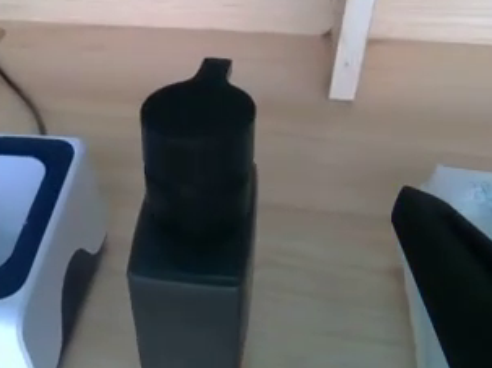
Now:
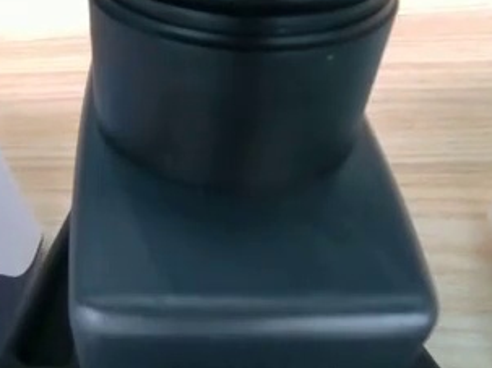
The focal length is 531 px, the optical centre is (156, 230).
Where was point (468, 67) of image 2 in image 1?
[398, 152]
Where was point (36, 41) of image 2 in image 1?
[100, 90]
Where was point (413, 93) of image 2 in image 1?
[359, 165]
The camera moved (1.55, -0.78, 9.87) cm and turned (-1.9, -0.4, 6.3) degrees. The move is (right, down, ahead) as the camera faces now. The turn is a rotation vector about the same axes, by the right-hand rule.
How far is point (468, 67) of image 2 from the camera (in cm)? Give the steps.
In image 1: (398, 152)
Lens distortion: small
With the camera's turn undone = (398, 152) rotated by (1.9, 0.4, -6.3) degrees = (393, 107)
Parallax in x = 393 - 468 = -75 px
Pixels from centre = 393 - 156 = 237 px
Depth = (focal length × move right - pixels from centre × move ahead) / parallax = (531 × 1.55 - 237 × 9.87) / (-75) = (823.05 - 2339.19) / (-75) = -1516.14 / (-75) = 20.2 cm
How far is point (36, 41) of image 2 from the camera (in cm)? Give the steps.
In image 1: (100, 90)
Lens distortion: small
With the camera's turn undone = (100, 90) rotated by (1.9, 0.4, -6.3) degrees = (87, 78)
Parallax in x = 87 - 36 = 51 px
Pixels from centre = 87 - 156 = -69 px
Depth = (focal length × move right - pixels from centre × move ahead) / parallax = (531 × 1.55 - (-69) × 9.87) / 51 = (823.05 - (-681.03)) / 51 = 1504.08 / 51 = 29.5 cm
